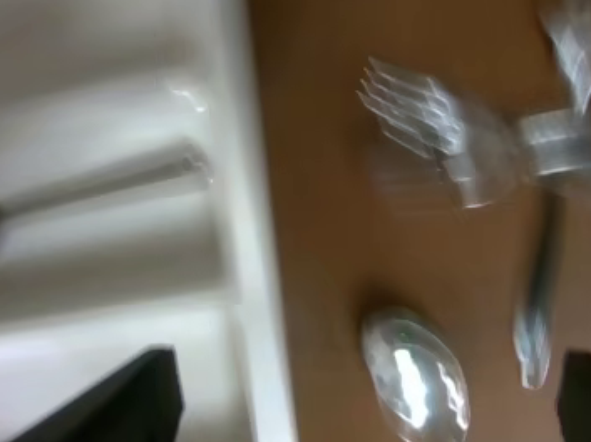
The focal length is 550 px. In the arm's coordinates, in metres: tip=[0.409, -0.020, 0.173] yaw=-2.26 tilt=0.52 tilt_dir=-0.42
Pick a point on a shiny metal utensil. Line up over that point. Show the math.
Shiny metal utensil: at (414, 369)
Where the gripper would land: (418, 270)
Gap right in the image ≈ -0.002 m
Gap up in the image ≈ -0.050 m
Image right, in the arm's axes = (cos(yaw), sin(yaw)) = (cos(-2.26), sin(-2.26)) = (-0.636, -0.772)
Image up, in the arm's axes = (-sin(yaw), cos(yaw)) = (0.772, -0.636)
Move = gap right × image right + gap up × image up = -0.002 × (-0.636, -0.772) + (-0.050) × (0.772, -0.636) = (-0.037, 0.033) m
New position = tip + move = (0.409, -0.020) + (-0.037, 0.033) = (0.372, 0.013) m
Distance to move = √((-0.037)² + 0.033²) = 0.050 m
Lined up before moving (within 0.02 m)? 0.050 ≥ 0.02, so no
